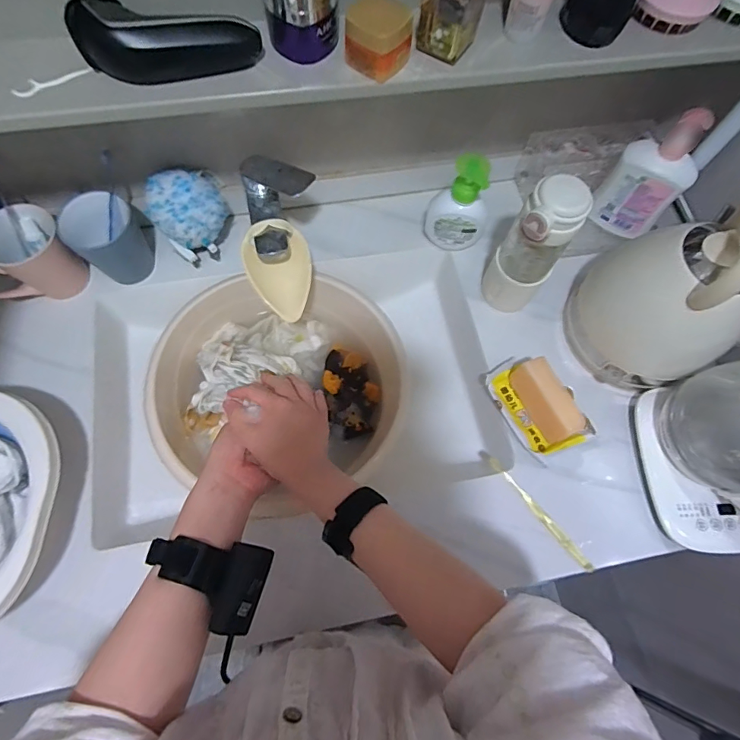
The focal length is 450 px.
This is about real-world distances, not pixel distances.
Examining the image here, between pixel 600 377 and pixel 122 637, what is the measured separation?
61.9 centimetres

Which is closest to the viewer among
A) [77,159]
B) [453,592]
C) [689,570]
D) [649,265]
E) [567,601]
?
[453,592]

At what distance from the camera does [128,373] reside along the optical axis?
68.5cm

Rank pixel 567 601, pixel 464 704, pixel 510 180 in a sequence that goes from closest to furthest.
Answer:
pixel 464 704 < pixel 510 180 < pixel 567 601

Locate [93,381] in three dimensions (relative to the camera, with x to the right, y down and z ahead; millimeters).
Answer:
(-375, 16, 612)

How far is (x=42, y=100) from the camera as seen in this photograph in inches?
16.46

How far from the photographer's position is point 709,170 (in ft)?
1.996

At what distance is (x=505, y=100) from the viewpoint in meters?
0.636

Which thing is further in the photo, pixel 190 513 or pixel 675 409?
pixel 675 409

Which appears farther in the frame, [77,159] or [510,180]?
[510,180]

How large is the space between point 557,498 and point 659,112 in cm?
56.4

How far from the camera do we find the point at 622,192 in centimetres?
63.4

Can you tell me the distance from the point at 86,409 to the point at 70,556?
7.13 inches

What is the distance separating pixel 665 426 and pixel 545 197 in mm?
329

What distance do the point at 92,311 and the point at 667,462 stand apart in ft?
2.629

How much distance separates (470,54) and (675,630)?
47.47 inches

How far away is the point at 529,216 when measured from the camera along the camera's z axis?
49.5 centimetres

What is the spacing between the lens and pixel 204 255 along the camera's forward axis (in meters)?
0.679

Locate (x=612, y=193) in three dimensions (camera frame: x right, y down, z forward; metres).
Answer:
(0.345, -0.251, 0.641)

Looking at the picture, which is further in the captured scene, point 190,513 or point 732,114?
point 732,114

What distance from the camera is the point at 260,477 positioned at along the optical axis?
0.446 m

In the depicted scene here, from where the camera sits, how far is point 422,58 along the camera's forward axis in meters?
0.447

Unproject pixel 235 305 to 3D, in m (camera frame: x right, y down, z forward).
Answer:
(-0.208, -0.100, 0.697)
